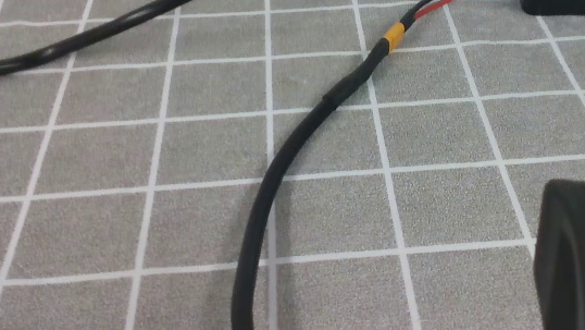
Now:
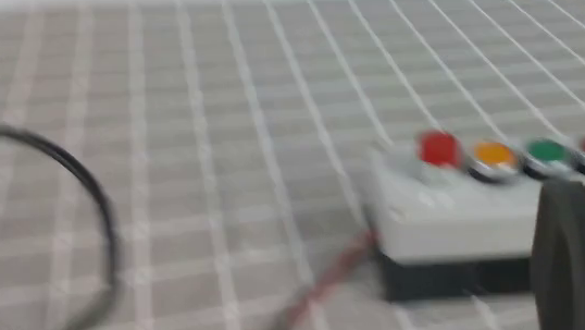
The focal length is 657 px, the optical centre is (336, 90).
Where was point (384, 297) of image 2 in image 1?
[523, 8]
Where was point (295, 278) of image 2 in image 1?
out of view
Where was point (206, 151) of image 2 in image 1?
out of view
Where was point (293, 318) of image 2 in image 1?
[423, 17]
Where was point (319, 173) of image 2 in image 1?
out of view
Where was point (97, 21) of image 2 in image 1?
out of view
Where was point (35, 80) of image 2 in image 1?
out of view
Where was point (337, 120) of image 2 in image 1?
out of view
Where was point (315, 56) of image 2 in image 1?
out of view
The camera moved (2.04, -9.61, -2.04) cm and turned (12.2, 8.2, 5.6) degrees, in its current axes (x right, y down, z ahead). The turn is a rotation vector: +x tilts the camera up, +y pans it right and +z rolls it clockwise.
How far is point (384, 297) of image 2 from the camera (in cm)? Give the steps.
In image 1: (523, 8)
Lens distortion: small
Without the rotation = (523, 8) rotated by (-12.2, -8.2, -5.6) degrees = (422, 136)
Shift in y = 136 - 297 = -161 px
Pixels from centre = 136 - 90 = 46 px
Depth = (focal length × move down - pixels from centre × move ahead) / shift = (657 × (-9.61) - 46 × (-2.04)) / (-161) = (-6313.77 - (-93.84)) / (-161) = -6219.93 / (-161) = 38.6 cm
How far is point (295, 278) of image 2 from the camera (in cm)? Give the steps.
In image 1: out of view, so can't triangulate
Depth ≈ 40.8 cm
